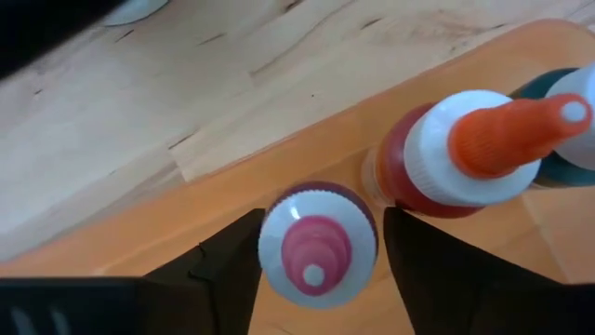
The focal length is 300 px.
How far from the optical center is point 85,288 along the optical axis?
35mm

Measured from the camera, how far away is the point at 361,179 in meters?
0.166

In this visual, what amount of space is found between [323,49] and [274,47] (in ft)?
0.096

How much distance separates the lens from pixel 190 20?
0.615 ft

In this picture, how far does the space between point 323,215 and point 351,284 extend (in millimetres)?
19

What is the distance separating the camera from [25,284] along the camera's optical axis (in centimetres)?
3.6

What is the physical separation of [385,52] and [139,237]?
0.592 ft

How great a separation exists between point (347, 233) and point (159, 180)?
5.56 inches

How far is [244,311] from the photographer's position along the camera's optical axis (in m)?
0.081

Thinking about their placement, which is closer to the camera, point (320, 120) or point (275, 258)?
point (275, 258)

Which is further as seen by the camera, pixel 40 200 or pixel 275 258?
pixel 40 200

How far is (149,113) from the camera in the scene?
0.183m

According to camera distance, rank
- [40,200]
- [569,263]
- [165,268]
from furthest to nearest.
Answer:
[40,200]
[569,263]
[165,268]

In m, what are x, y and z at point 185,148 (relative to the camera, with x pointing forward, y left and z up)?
(0.179, 0.068, 0.013)

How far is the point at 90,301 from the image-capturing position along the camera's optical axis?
1.36 inches

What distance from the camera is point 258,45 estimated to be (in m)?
0.182

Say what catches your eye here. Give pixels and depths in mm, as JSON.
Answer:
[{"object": "pink-capped bottle", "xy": [317, 247], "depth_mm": 67}, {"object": "dark teal bottle", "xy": [556, 170], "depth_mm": 81}]

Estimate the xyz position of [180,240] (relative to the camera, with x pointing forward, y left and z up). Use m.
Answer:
(0.173, 0.069, -0.041)
